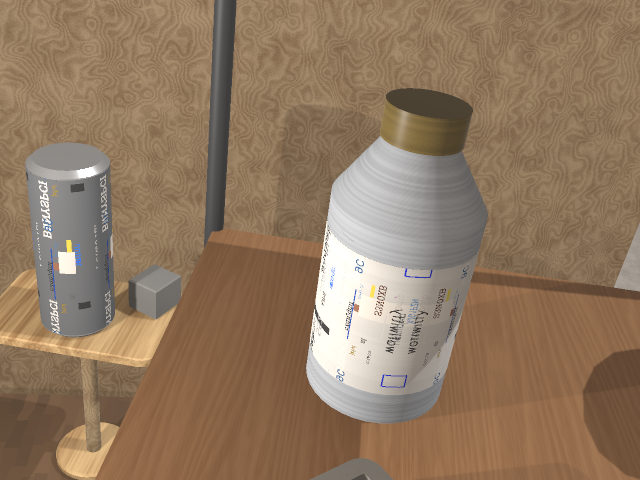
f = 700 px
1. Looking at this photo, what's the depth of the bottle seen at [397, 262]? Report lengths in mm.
237 millimeters.
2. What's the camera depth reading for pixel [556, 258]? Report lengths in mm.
1033 millimeters.
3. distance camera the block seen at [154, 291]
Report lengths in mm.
525 millimeters.
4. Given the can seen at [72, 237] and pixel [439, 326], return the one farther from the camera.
The can seen at [72, 237].
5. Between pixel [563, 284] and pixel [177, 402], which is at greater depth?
Pixel [563, 284].
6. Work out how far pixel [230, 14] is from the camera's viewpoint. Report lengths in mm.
328 millimeters.
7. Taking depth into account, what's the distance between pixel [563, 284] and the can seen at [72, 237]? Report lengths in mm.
310 millimeters.
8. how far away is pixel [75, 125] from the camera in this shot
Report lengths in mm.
869 millimeters.
